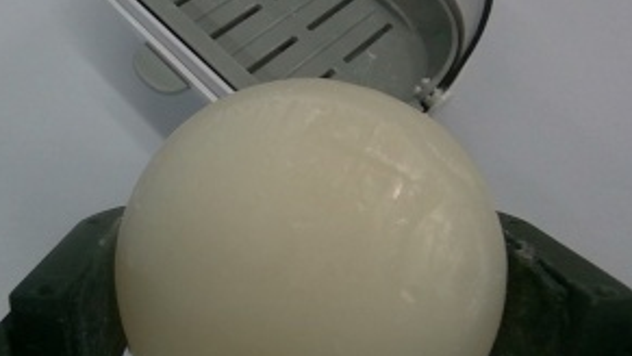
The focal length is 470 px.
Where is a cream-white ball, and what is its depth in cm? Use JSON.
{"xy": [313, 261], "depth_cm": 7.2}
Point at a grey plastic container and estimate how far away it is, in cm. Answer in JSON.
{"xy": [361, 18], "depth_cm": 18.3}
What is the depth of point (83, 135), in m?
0.18
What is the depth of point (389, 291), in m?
0.07
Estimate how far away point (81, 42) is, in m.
0.19
